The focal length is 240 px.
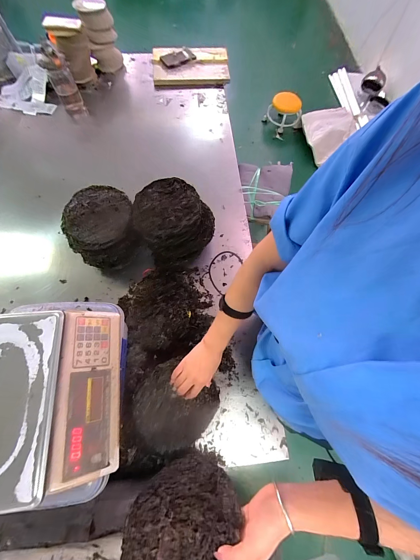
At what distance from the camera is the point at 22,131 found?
1165mm

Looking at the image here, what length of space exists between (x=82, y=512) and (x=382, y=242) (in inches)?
27.84

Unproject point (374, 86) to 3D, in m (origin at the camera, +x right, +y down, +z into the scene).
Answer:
(1.421, -1.662, 2.029)

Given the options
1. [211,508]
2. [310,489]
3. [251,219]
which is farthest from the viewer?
[251,219]

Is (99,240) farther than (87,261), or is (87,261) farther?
(87,261)

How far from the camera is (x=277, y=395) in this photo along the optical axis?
18.49 inches

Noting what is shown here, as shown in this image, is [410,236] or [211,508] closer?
[410,236]

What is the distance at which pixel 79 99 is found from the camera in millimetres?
1179

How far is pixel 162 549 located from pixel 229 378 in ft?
1.330

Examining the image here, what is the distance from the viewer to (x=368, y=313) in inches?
8.10

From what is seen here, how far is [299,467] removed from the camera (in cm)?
62.4

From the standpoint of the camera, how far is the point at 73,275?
32.65 inches

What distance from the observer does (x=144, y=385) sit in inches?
23.44

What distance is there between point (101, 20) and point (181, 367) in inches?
65.03

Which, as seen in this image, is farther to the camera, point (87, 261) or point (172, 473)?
point (87, 261)

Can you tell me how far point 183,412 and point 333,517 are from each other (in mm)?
357

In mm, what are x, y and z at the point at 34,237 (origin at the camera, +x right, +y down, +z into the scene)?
(-642, -154, 860)

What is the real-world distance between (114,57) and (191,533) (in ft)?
6.136

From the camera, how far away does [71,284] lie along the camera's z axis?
819mm

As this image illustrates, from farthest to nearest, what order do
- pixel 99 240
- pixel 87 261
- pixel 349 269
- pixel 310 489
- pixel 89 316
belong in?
pixel 87 261
pixel 99 240
pixel 89 316
pixel 310 489
pixel 349 269

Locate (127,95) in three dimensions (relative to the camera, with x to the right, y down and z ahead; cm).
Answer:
(-43.9, -98.1, 125.0)

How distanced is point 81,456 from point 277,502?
35.4cm

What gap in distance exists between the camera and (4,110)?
3.799 feet
